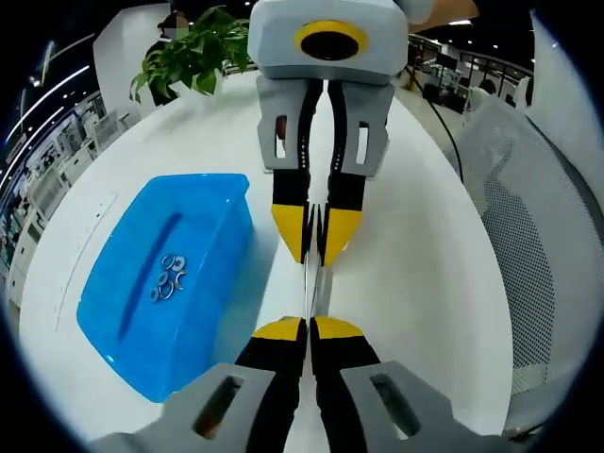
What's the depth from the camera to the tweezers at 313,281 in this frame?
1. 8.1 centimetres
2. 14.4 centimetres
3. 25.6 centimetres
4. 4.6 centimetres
2.
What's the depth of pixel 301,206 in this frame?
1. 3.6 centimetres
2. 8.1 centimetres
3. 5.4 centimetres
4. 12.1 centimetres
4.
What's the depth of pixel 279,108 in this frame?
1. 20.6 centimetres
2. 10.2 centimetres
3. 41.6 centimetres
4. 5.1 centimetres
2.
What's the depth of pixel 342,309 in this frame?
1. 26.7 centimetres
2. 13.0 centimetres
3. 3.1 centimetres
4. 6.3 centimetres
2.
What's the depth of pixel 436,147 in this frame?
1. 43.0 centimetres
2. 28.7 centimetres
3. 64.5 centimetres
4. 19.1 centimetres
2.
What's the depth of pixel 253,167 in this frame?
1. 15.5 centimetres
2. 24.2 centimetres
2.
